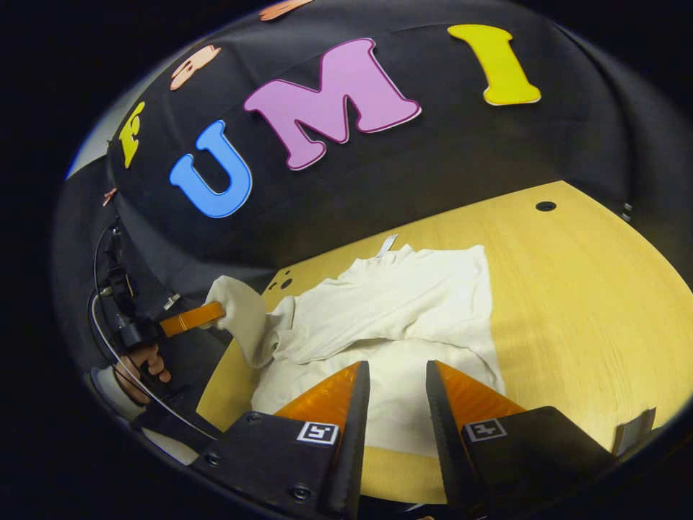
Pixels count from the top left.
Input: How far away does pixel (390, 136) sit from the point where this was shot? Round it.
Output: 48 cm
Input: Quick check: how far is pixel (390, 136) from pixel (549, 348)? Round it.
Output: 57 cm
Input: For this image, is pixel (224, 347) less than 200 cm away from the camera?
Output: Yes
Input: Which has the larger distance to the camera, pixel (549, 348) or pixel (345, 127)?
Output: Pixel (345, 127)
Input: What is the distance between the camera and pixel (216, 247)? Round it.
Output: 89 cm
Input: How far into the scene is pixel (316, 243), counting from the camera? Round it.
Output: 83 cm
